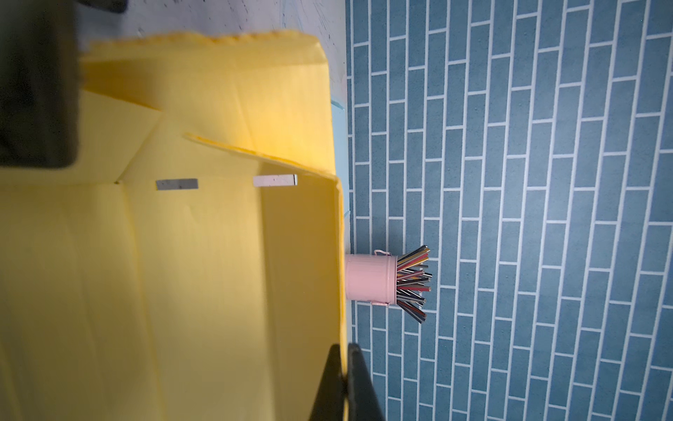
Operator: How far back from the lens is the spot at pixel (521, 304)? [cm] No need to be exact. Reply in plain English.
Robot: From the lens, the spot at pixel (521, 304) is about 54cm away.
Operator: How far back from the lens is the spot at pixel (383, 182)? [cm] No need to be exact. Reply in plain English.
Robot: From the lens, the spot at pixel (383, 182) is about 58cm away.
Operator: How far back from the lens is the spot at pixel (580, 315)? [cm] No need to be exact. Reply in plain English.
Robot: From the lens, the spot at pixel (580, 315) is about 51cm away.
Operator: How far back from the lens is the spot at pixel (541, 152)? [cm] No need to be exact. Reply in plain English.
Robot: From the lens, the spot at pixel (541, 152) is about 49cm away.
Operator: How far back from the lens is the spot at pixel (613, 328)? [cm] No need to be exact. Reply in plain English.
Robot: From the lens, the spot at pixel (613, 328) is about 50cm away.
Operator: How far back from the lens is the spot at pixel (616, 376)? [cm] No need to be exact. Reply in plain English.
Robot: From the lens, the spot at pixel (616, 376) is about 51cm away.
